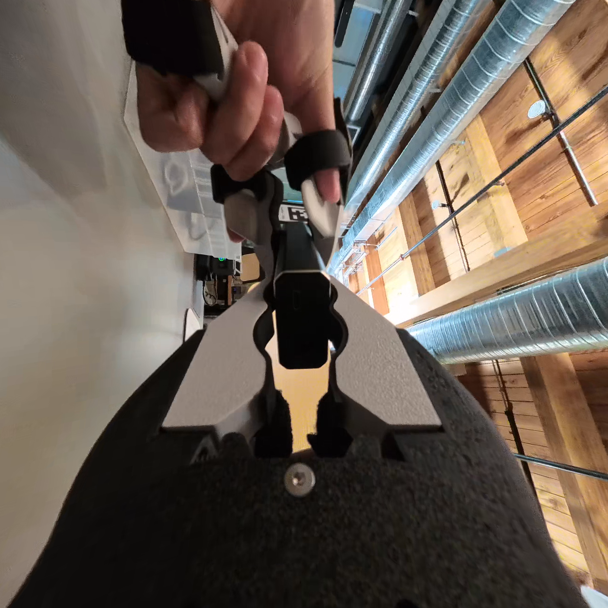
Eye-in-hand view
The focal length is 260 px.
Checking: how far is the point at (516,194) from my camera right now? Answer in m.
2.56 m
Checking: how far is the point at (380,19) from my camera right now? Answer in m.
3.57 m
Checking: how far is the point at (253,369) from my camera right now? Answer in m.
0.08 m
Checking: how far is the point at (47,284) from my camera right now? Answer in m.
0.14 m
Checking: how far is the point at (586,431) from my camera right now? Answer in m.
1.97 m
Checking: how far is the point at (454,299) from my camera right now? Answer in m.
2.62 m
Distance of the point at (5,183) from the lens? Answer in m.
0.12 m
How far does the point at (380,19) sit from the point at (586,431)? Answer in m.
5.34 m
